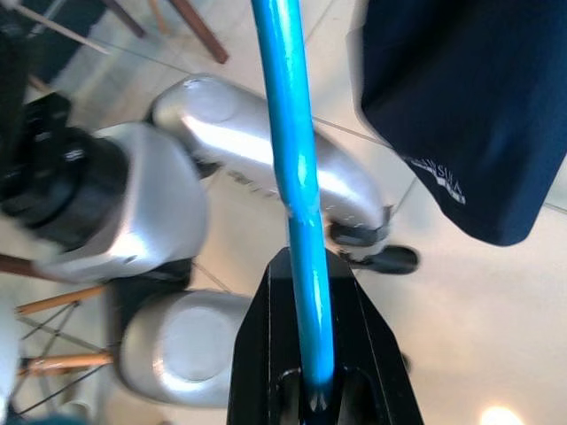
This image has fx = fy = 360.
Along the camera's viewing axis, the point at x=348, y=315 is 8 cm out.
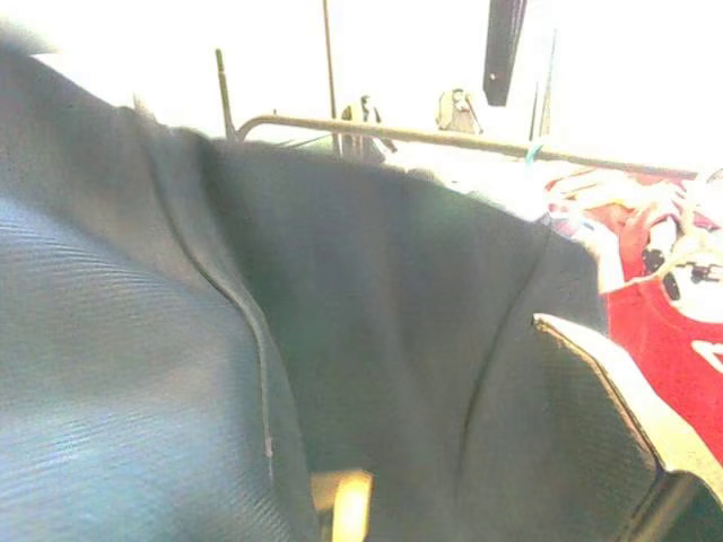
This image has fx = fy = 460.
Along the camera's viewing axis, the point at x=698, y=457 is 7 cm out.
